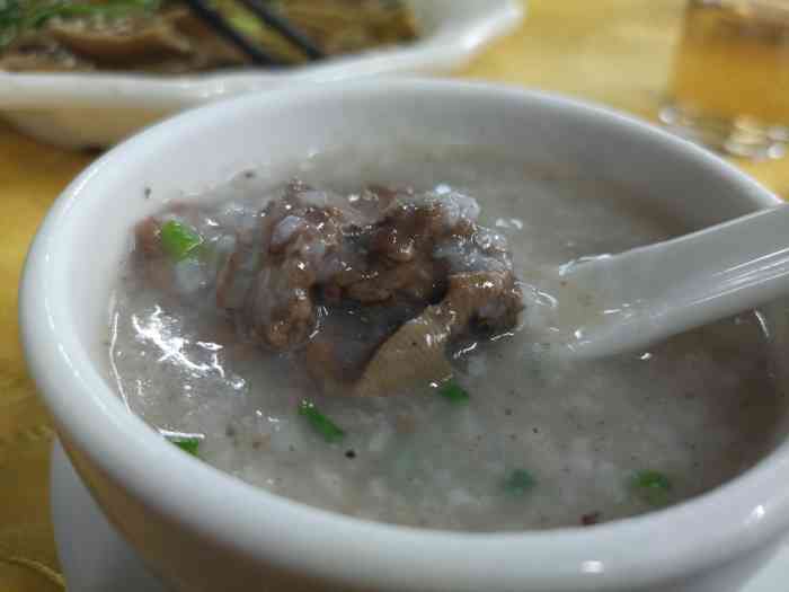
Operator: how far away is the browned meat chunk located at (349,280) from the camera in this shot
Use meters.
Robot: 0.191 m
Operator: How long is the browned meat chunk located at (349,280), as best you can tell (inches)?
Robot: 2.0 in
